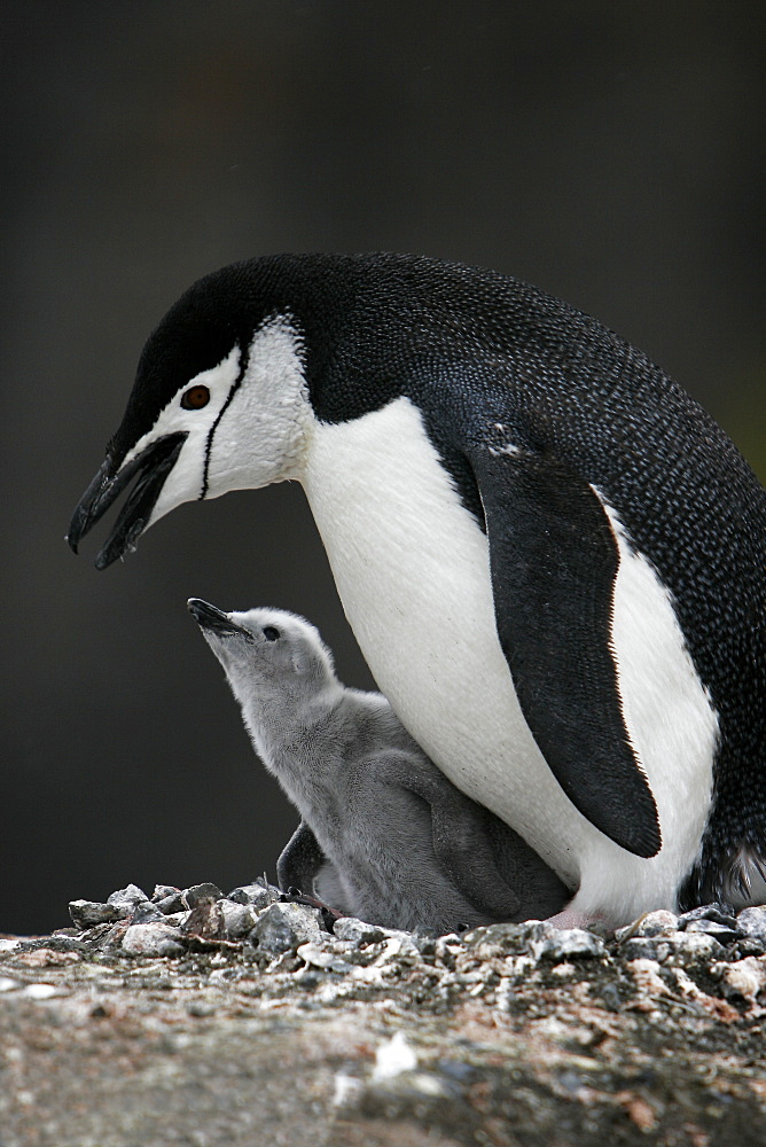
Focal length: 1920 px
Q1. From the camera, how far is the penguin chick @ <367, 790>? [millimeters]
A1. 885 mm

Q2. How far apart are the penguin chick @ <367, 790> and the spot at <315, 744> in real space, point to point? [millimeters]
A2. 38 mm

Q3. Depth of the spot at <565, 696> from the viewer? [millimeters]
A3. 780 mm

Q4. Straight-line distance, the spot at <416, 640> to the spot at <565, 696>? [millimeters]
A4. 93 mm

Q5. Tell me how far into the scene the spot at <416, 640> sits, measured from the camera. [millimeters]
A5. 849 mm

Q6. Report the depth value at the spot at <315, 744>. [millimeters]
A6. 907 mm

